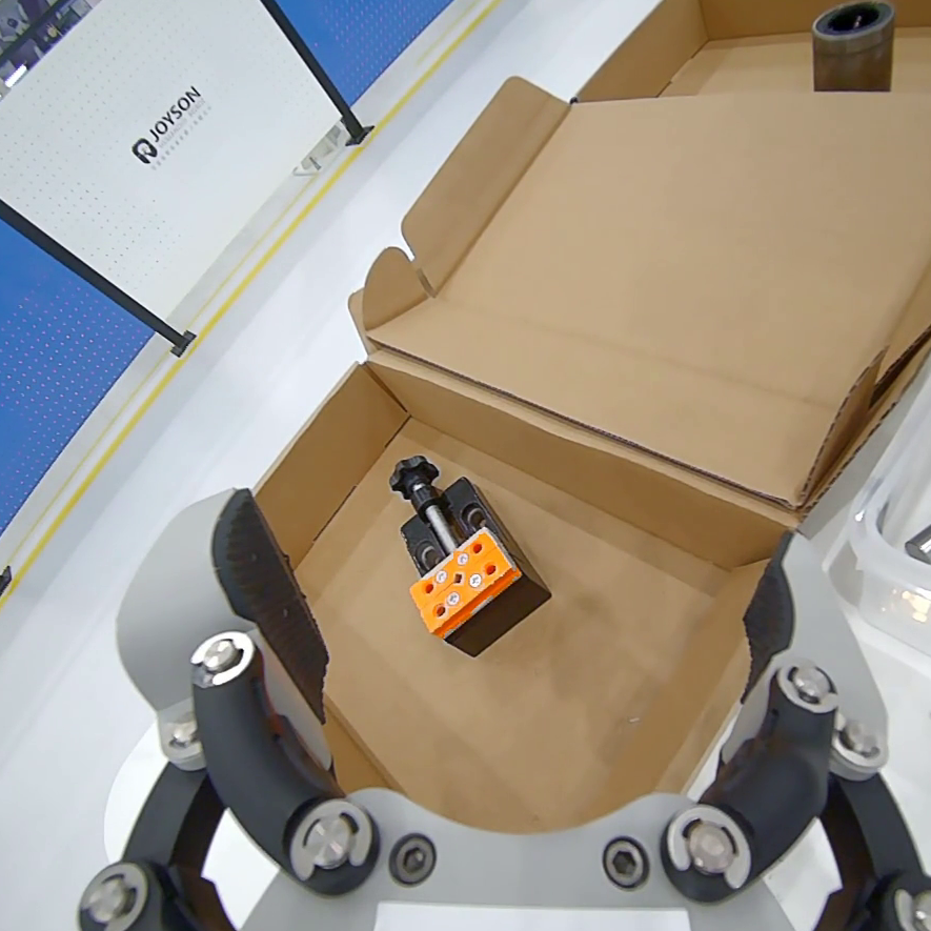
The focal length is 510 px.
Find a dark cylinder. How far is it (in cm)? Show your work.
Location: (852, 48)
Endpoints: (812, 45), (892, 45)
Size in the image = 892 - 812 = 80 px
Physical size ~ 5.1 cm
Depth = focal length * physical size / size in the image = 510 * 5.1 / 80 = 32.5 cm
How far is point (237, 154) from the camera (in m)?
2.164
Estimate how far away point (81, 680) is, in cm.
155.4
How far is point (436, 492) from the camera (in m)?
0.332
